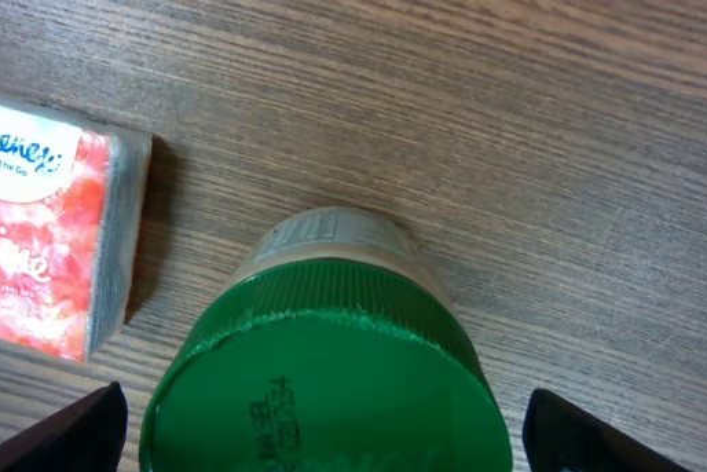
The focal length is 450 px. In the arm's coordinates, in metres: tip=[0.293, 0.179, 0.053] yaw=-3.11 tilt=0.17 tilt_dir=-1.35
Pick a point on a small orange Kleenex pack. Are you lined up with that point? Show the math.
Small orange Kleenex pack: at (28, 222)
Spot straight below the gripper: (323, 410)
Gap right in the image ≈ -0.086 m
Gap up in the image ≈ 0.033 m
Image right, in the arm's axes = (cos(yaw), sin(yaw)) = (cos(-3.11), sin(-3.11)) = (-1.000, -0.032)
Image up, in the arm's axes = (-sin(yaw), cos(yaw)) = (0.032, -1.000)
Move = gap right × image right + gap up × image up = -0.086 × (-1.000, -0.032) + 0.033 × (0.032, -1.000) = (0.087, -0.030) m
Target = tip + move = (0.293, 0.179) + (0.087, -0.030) = (0.380, 0.149) m
Length of the move = √(0.087² + (-0.030)²) = 0.092 m
Lined up (within 0.02 m)? 0.092 ≥ 0.02, so no
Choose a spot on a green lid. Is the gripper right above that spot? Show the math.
Green lid: at (322, 405)
Spot straight below the gripper: (323, 410)
Gap right in the image ≈ 0.000 m
Gap up in the image ≈ 0.014 m
Image right, in the arm's axes = (cos(yaw), sin(yaw)) = (cos(-3.11), sin(-3.11)) = (-1.000, -0.032)
Image up, in the arm's axes = (-sin(yaw), cos(yaw)) = (0.032, -1.000)
Move = gap right × image right + gap up × image up = 0.000 × (-1.000, -0.032) + 0.014 × (0.032, -1.000) = (0.000, -0.014) m
Target = tip + move = (0.293, 0.179) + (0.000, -0.014) = (0.293, 0.165) m
Length of the move = √(0.000² + (-0.014)²) = 0.014 m
Lined up (within 0.02 m)? 0.014 < 0.02, so yes
